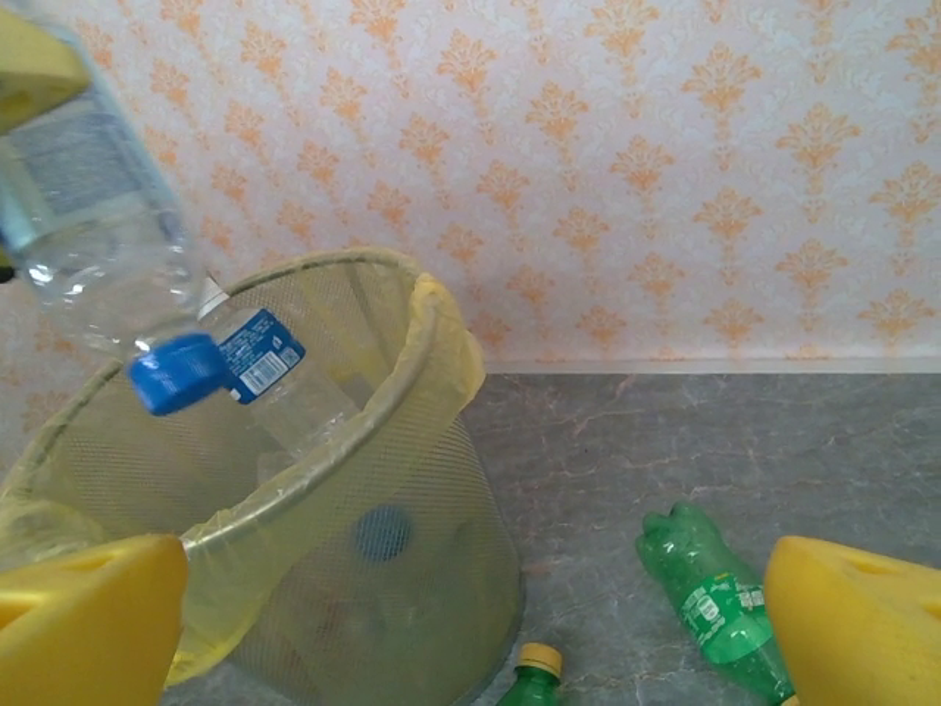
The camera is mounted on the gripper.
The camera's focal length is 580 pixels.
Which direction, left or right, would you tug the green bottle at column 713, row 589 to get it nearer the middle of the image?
Left
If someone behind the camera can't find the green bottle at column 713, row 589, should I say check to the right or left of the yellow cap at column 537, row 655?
Right
